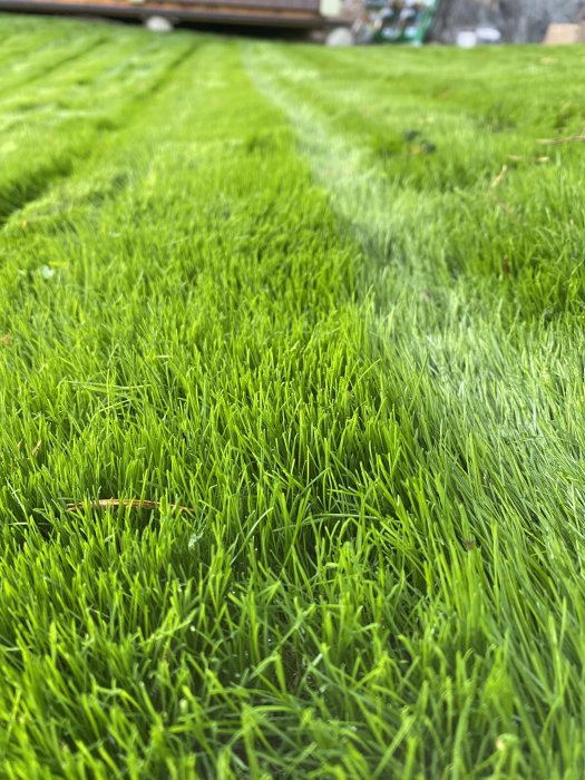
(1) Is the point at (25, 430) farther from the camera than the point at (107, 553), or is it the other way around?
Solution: the point at (25, 430)
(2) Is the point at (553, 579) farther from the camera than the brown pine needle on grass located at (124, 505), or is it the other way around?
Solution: the brown pine needle on grass located at (124, 505)
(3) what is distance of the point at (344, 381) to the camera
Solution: approx. 49.9 centimetres
